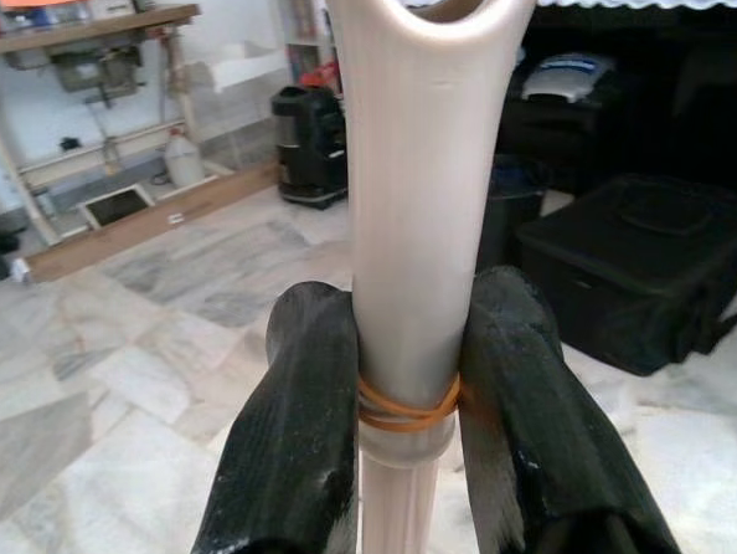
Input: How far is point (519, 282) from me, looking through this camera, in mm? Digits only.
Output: 96
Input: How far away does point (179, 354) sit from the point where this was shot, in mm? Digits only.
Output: 1260
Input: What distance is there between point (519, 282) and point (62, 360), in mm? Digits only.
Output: 1468
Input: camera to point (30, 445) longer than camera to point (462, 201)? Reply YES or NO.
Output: YES.
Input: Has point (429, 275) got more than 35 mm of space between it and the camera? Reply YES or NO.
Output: YES.
